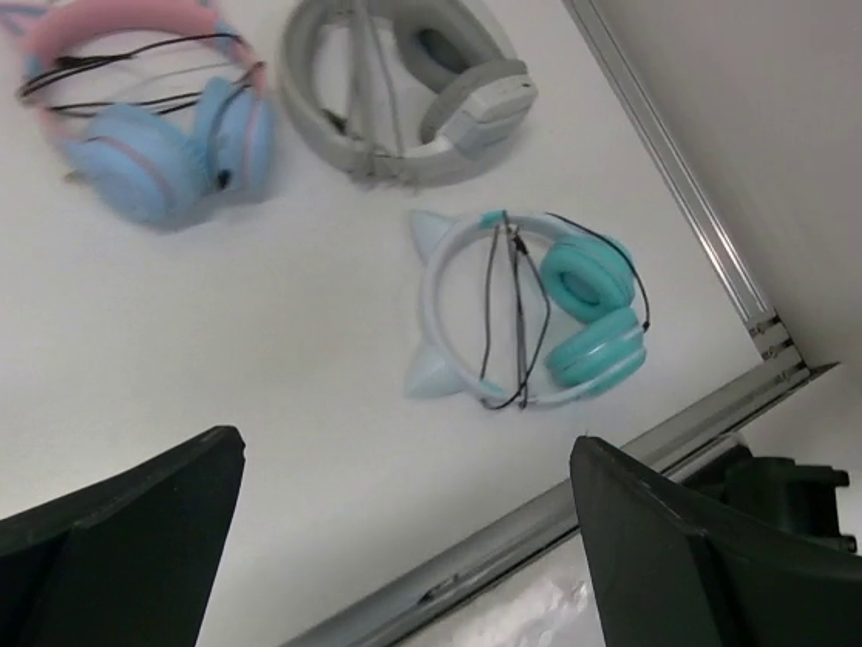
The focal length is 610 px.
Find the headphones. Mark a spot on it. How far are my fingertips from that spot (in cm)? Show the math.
Where the fingertips would meet: pixel (403, 444), depth: about 14.9 cm
Headphones: pixel (147, 169), depth: about 41.5 cm
Ahead = object depth - fingertip depth = 41.5 - 14.9 = 26.6 cm
Right of the fingertips: about -18.7 cm
Down from the fingertips: about -15.9 cm
Distance = sqrt(ahead^2 + right^2 + down^2) = sqrt(26.6^2 + (-18.7)^2 + (-15.9)^2) = 36.2 cm
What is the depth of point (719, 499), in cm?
49.9
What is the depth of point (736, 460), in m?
0.584
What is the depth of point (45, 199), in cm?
45.4
